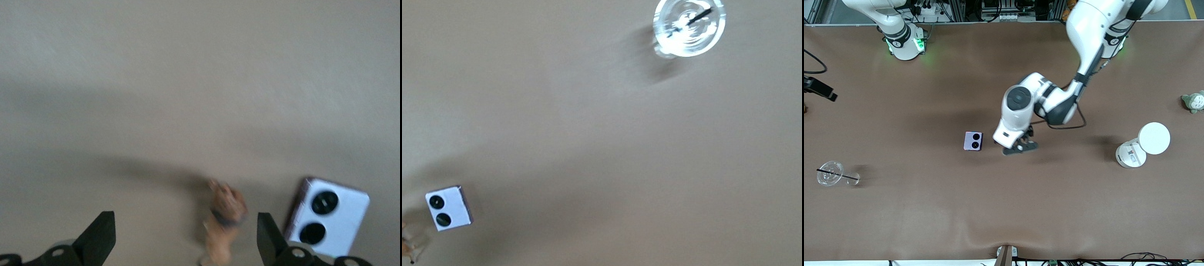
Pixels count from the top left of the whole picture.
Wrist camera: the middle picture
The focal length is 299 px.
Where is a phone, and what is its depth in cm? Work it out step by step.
Pixel: (450, 207)
Edges: (442, 189), (455, 228)
Size in pixels = sqrt((455 - 442)^2 + (228 - 189)^2) = 41 px
Real size ≈ 8.6 cm
Depth = focal length * real size / size in pixels = 299 * 8.6 / 41 = 62.7 cm
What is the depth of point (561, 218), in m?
0.629
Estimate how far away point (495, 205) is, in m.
0.626
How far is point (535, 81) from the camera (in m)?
0.570
